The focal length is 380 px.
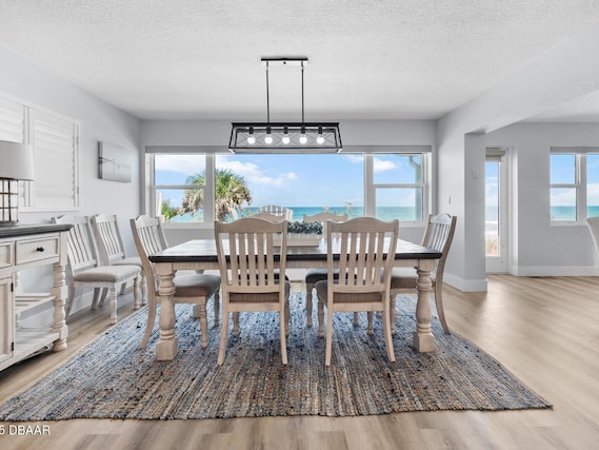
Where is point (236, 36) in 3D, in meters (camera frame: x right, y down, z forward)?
(-0.47, -1.41, 2.82)

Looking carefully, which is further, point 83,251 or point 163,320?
point 83,251

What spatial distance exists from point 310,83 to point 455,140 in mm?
2261

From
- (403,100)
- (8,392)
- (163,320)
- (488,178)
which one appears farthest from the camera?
(488,178)

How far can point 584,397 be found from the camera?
2.03 meters

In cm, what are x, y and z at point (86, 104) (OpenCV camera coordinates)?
(-233, -132, 416)

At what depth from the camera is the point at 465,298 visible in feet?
14.3

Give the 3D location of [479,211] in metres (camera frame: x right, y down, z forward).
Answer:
(2.28, -0.17, 4.75)

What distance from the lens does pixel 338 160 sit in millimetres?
18404

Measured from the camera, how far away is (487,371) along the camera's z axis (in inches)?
92.8

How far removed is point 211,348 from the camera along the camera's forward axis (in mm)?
2813

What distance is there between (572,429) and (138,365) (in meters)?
2.45

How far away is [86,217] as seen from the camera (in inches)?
156

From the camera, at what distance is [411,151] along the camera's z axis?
5.56 m

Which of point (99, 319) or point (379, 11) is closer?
point (379, 11)

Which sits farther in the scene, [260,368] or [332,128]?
[332,128]

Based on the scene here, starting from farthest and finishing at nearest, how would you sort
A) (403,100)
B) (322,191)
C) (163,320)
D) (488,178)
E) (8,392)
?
(322,191) → (488,178) → (403,100) → (163,320) → (8,392)

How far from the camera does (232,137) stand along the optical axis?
3504mm

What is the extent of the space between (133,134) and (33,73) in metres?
1.94

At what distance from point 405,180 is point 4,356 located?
16.6 feet

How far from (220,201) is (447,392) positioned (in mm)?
5246

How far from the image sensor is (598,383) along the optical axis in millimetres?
2202

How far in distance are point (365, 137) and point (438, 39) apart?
267 centimetres
